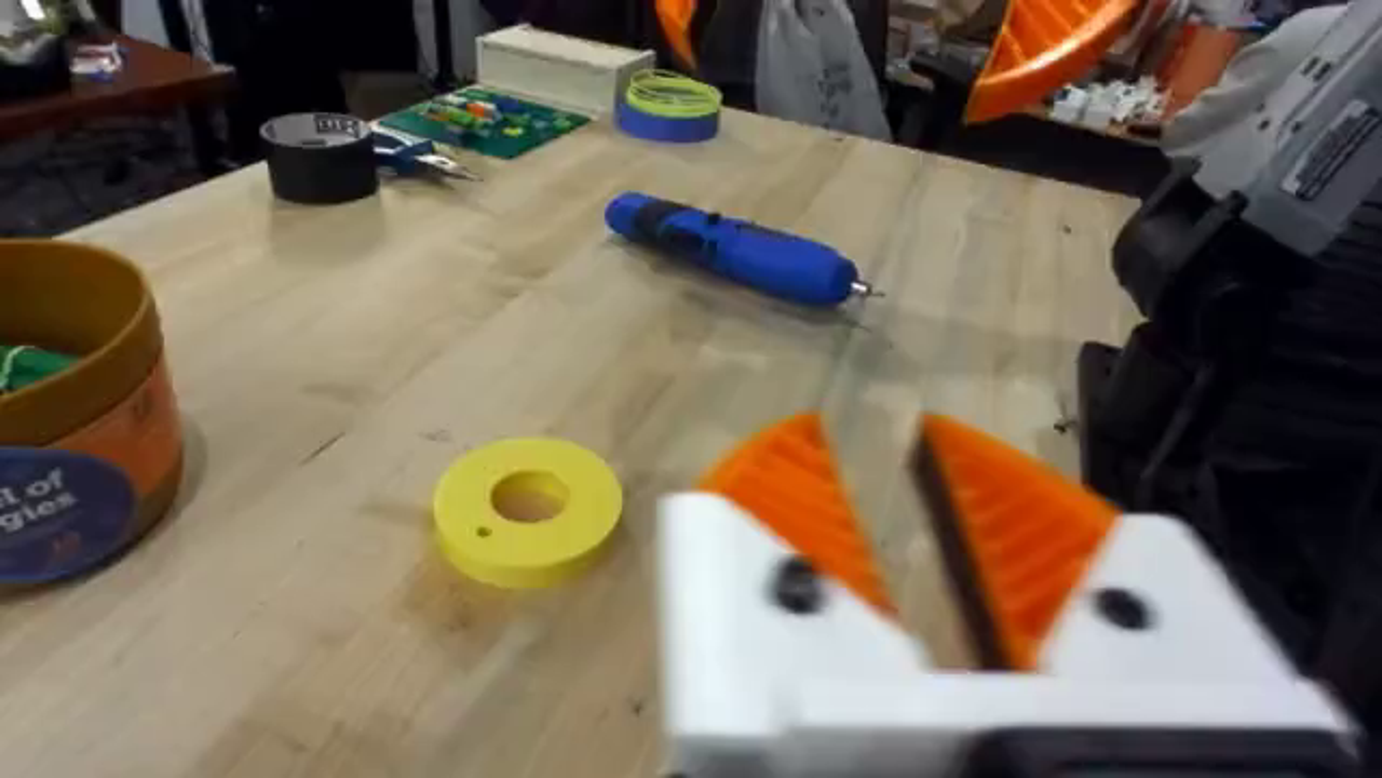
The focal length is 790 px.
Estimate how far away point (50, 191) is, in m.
2.532
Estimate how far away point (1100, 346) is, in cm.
56.8
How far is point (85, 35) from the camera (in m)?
1.260
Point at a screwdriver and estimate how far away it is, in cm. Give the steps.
Pixel: (735, 247)
Edge pixels: (727, 279), (746, 221)
Apparent size = √((746 − 727)² + (279 − 221)²) = 61 px
Physical size ≈ 4.5 cm
Depth = focal length × physical size / apparent size = 790 × 4.5 / 61 = 58.3 cm
